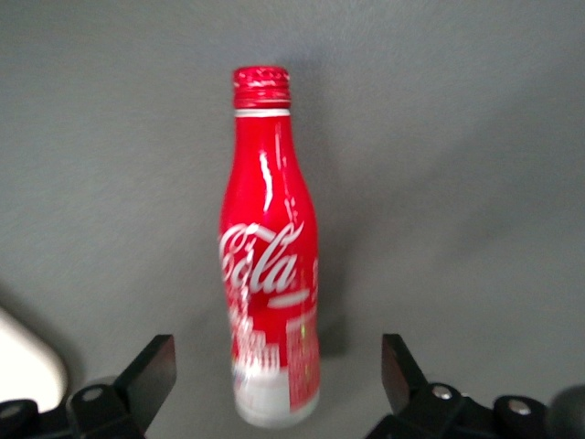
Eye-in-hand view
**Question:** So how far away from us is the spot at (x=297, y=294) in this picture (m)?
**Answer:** approximately 0.16 m

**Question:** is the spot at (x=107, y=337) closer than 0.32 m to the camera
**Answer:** yes

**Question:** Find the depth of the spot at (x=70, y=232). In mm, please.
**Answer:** approximately 207 mm

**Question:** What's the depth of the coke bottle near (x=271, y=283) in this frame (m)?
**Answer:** approximately 0.15 m

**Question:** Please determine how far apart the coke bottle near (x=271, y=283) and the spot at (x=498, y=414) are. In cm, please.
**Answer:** approximately 9 cm

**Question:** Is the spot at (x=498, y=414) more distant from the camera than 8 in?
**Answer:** no

